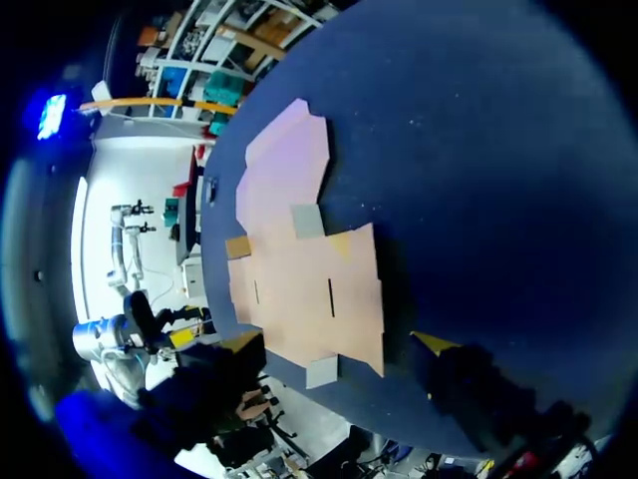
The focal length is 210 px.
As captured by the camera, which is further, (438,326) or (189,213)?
(189,213)

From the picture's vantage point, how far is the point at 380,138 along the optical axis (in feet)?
0.583

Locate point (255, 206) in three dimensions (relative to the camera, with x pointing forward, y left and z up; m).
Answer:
(0.343, 0.137, 0.088)

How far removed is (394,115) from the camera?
16.4 cm

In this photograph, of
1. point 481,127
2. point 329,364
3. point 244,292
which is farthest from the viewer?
point 244,292

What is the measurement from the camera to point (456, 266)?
0.142 m

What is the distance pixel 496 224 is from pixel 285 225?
0.252 meters

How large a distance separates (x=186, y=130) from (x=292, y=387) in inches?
149.25

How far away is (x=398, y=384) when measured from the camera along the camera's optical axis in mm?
180

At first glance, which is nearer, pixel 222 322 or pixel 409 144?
pixel 409 144

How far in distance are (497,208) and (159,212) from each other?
3497 millimetres

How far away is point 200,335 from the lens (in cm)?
156.5

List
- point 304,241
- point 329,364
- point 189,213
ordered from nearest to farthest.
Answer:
point 329,364
point 304,241
point 189,213

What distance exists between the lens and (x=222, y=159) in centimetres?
50.7

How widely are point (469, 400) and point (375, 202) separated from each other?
0.572 ft

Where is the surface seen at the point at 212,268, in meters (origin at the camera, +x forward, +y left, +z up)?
(0.590, 0.387, -0.041)

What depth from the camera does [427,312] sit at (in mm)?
160

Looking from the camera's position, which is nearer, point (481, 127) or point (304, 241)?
point (481, 127)

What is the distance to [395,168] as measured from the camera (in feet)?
0.563

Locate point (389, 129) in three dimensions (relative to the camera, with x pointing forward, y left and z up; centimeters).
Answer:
(17.0, -5.4, 12.2)

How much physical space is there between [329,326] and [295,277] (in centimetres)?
8.2

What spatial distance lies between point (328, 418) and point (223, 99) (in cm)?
364.7

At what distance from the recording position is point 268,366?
37.6cm
